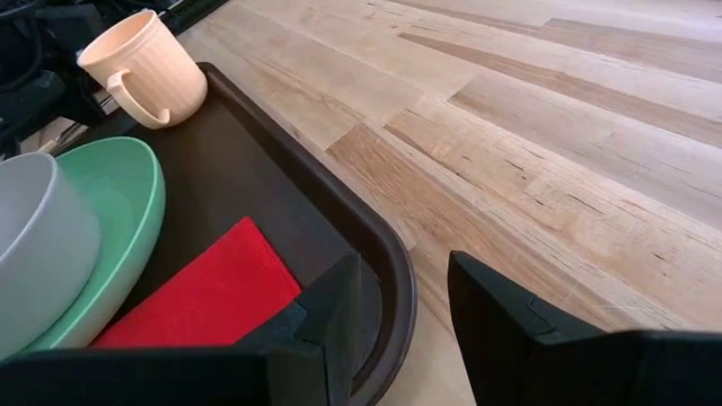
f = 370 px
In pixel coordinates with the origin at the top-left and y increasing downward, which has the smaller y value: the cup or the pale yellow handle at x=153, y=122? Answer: the cup
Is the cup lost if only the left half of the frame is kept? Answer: no
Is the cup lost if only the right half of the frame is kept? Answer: yes
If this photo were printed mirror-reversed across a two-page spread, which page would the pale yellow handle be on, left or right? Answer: right
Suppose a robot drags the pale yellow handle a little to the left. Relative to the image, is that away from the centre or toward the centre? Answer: away from the centre
